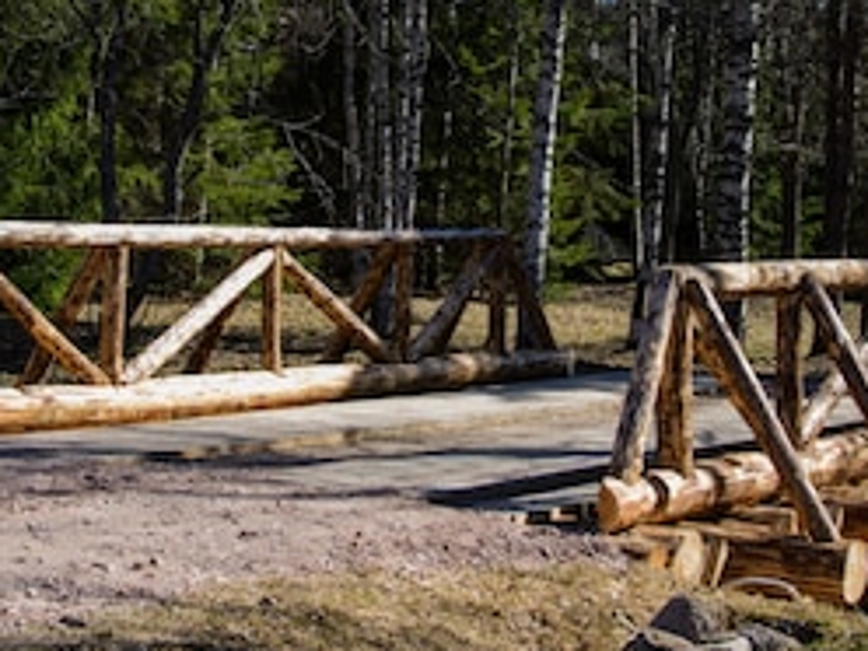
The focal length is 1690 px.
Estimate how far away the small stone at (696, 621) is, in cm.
646.9
